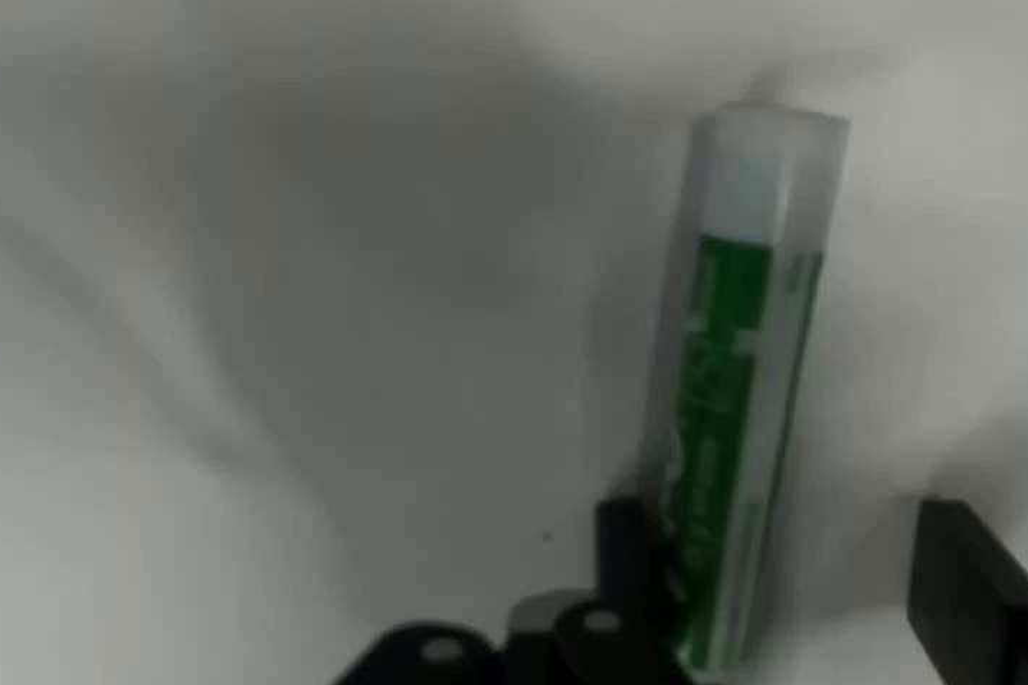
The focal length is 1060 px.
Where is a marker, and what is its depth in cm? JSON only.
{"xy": [736, 403], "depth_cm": 13.7}
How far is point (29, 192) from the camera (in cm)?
14.1
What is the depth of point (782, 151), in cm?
12.6
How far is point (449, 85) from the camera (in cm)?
13.9
